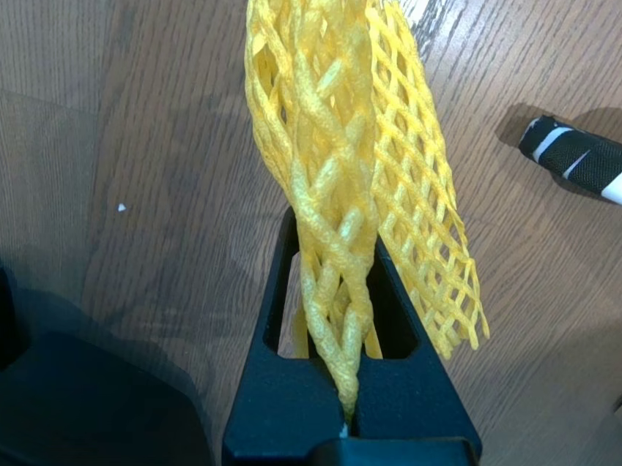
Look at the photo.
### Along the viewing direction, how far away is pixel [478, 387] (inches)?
21.2

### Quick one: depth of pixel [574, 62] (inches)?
15.0

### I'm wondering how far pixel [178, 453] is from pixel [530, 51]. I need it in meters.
0.481

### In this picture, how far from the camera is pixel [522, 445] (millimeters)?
582

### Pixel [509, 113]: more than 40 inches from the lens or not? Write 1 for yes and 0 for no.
0

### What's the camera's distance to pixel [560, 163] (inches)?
13.3

